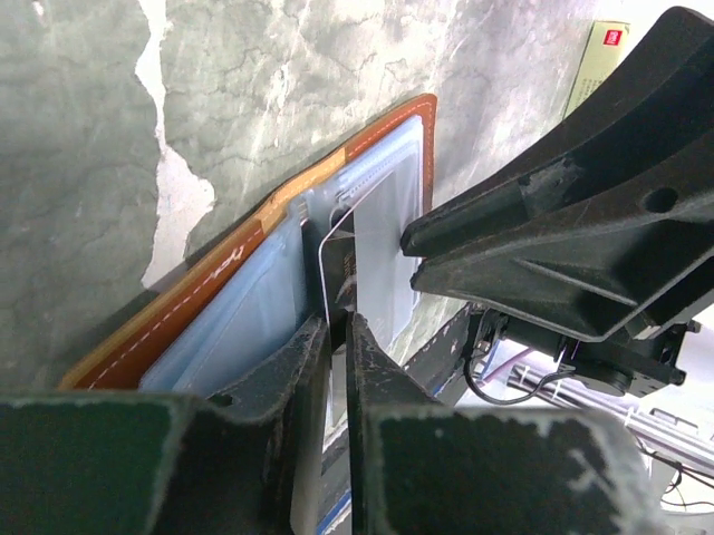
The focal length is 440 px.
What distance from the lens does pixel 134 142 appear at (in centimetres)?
8.6

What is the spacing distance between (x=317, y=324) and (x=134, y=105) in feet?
0.23

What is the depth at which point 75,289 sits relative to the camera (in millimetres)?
85

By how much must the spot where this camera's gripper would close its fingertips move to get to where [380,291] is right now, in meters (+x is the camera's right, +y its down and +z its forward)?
(0.009, -0.010, 0.025)

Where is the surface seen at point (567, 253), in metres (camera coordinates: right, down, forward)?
(0.074, -0.006, 0.152)

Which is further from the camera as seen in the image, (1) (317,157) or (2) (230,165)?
(1) (317,157)

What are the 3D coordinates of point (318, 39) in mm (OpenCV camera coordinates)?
(-10, -63, 118)

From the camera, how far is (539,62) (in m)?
0.30

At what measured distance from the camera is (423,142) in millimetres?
178

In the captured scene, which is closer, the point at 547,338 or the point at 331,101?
the point at 331,101

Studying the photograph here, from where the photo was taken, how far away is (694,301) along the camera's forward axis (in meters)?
0.16

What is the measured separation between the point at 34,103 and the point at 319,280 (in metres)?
0.09

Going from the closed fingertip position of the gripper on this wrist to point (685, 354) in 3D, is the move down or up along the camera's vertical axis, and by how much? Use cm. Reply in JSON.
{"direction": "down", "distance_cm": 4.8}

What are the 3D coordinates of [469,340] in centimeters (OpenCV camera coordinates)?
(9.7, 6.0, 37.4)

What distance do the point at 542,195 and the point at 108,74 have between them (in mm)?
144

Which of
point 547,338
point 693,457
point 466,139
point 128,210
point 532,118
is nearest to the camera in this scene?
point 128,210

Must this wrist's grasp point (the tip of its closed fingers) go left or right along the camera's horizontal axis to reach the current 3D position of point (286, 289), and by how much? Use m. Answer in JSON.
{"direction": "left", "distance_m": 0.022}

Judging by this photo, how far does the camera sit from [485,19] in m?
0.20

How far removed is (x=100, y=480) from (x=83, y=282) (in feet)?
0.22

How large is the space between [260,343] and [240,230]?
3.3 cm

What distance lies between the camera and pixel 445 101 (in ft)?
0.64

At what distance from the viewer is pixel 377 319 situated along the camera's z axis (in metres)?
0.18

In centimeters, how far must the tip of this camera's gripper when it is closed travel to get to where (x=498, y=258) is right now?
5.3

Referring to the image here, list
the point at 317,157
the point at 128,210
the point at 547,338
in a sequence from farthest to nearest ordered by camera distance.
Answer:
the point at 547,338
the point at 317,157
the point at 128,210

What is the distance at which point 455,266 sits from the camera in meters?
0.15

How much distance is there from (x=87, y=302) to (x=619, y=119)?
16.6 cm

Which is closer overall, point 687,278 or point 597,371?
point 687,278
